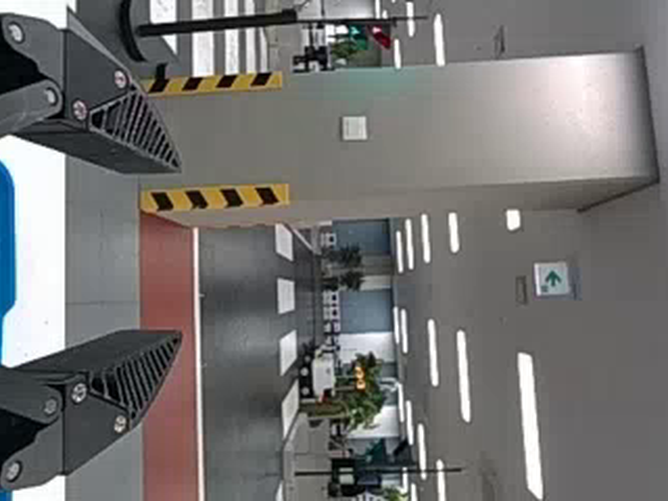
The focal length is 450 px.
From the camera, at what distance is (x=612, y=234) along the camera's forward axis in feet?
9.18

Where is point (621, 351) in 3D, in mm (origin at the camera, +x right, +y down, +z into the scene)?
(1751, 618, 2763)

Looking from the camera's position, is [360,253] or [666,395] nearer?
[666,395]

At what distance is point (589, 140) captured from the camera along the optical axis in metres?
2.38

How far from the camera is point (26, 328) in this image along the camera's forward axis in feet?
1.56

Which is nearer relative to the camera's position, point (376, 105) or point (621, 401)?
point (376, 105)

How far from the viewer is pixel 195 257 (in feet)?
10.66

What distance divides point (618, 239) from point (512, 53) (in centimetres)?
229.3

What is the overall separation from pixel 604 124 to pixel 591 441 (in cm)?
215.1

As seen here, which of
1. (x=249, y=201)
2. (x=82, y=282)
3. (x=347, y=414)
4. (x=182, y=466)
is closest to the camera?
(x=82, y=282)

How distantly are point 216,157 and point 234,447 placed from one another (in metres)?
2.71

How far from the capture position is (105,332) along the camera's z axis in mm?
1998

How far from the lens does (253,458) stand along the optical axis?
4.60 meters

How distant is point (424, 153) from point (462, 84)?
0.44 meters

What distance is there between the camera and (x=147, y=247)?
8.132ft

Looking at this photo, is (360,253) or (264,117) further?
(360,253)

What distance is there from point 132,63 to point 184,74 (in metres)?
0.85

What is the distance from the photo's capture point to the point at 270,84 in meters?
2.45

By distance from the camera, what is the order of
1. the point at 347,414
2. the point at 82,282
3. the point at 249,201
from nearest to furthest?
the point at 82,282
the point at 249,201
the point at 347,414

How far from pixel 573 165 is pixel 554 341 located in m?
1.76

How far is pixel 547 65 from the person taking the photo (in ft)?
8.01

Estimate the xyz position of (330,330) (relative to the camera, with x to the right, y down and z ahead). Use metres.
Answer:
(-0.065, 1.566, 8.855)

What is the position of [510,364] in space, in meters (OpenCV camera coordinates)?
(1.736, 1.122, 4.471)
